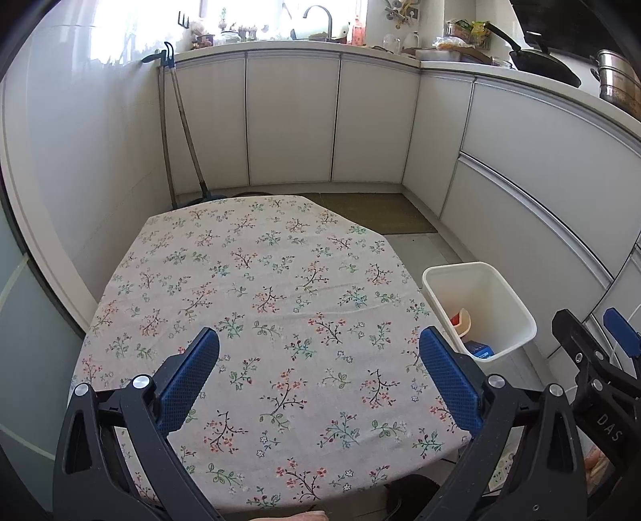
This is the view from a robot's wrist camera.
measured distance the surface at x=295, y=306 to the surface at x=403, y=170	112 cm
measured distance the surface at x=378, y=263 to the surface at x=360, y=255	4 cm
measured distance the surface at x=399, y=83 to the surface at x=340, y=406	124 cm
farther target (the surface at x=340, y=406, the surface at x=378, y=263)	The surface at x=378, y=263
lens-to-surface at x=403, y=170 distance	121 cm
